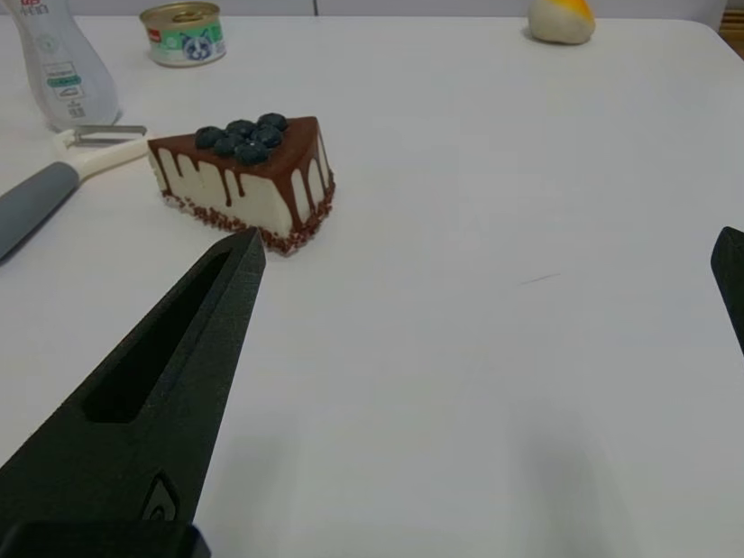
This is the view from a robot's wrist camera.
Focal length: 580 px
- depth to the cake slice at (252, 178): 29.4 cm
- true width of the small tin at (183, 32): 6.5 cm
- farther from camera (the small tin at (183, 32) vs the peeler at (29, 202)): The small tin
